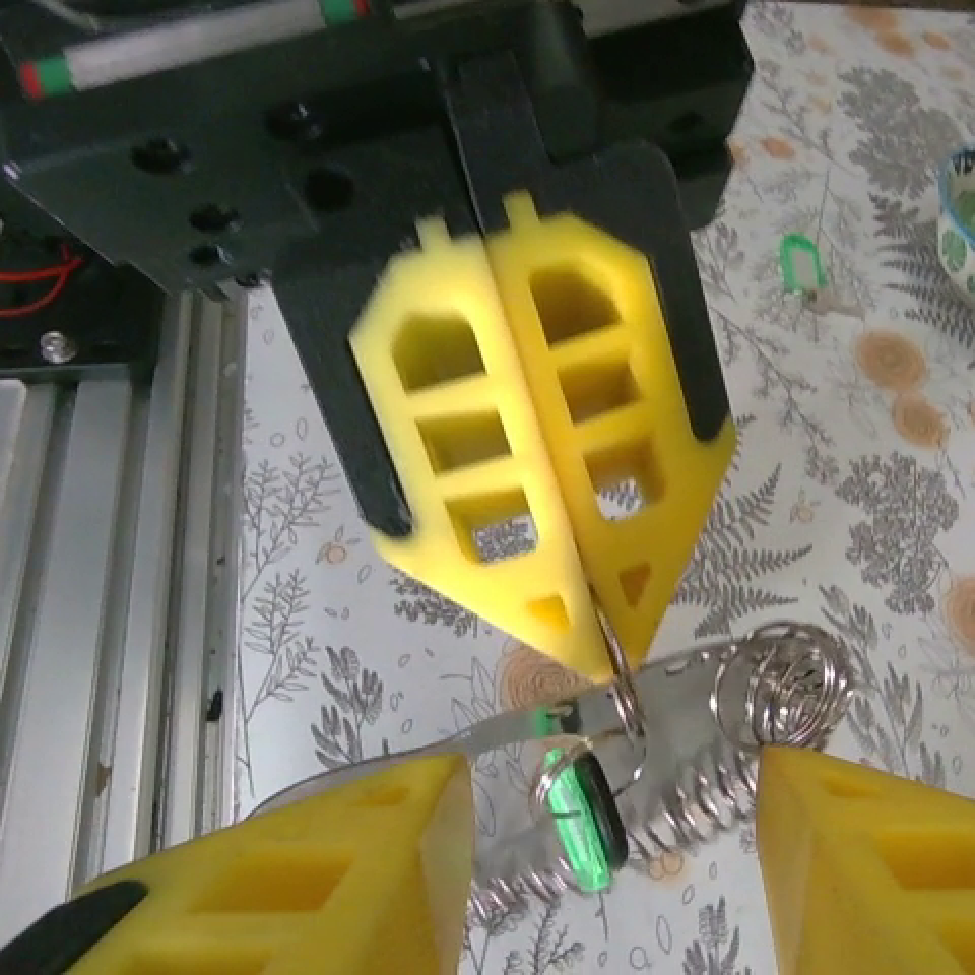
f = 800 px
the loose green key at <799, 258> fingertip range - 40.7 cm
